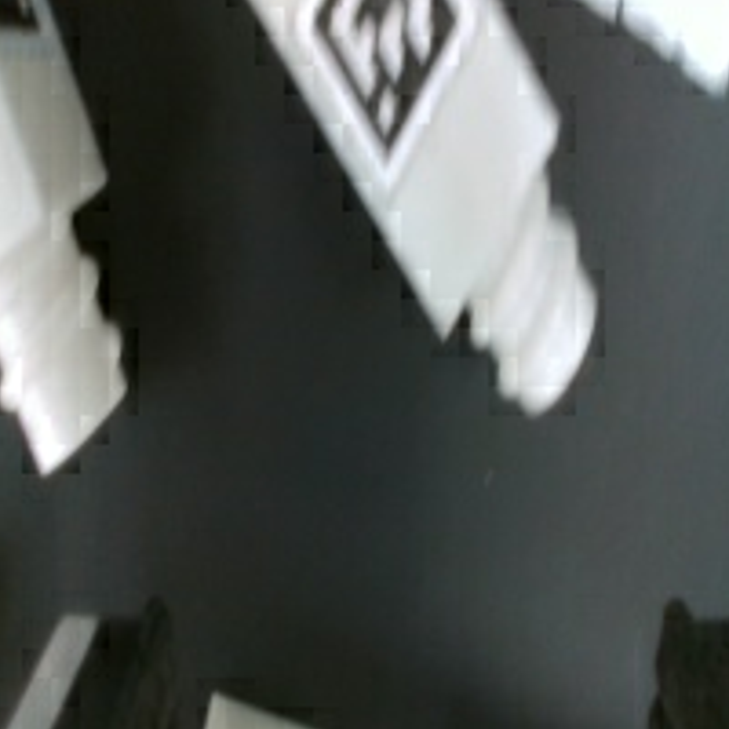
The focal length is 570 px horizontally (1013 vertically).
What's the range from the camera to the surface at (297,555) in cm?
About 15.6 centimeters from the camera.
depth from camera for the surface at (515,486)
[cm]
The surface at (515,486) sits about 15.5 centimeters away.
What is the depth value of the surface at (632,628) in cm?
Depth: 16.3 centimeters.
